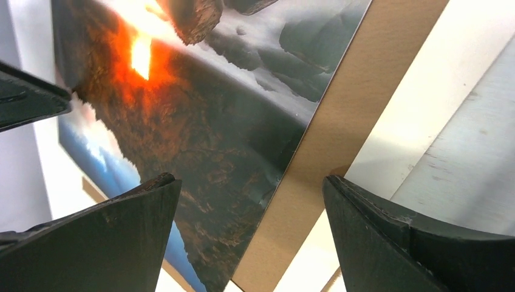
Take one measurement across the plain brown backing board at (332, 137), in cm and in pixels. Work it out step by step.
Actual span ≈ 3.0 cm
Edges: (309, 123), (358, 152)
Span in the image = √((358 - 309)² + (152 - 123)²) = 57 px
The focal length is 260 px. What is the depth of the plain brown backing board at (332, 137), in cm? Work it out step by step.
Distance from the camera = focal length · actual span / span in the image = 260 · 3.0 / 57 = 13.7 cm
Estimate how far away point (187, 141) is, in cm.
21.1
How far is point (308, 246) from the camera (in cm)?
17.2
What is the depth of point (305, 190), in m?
0.162
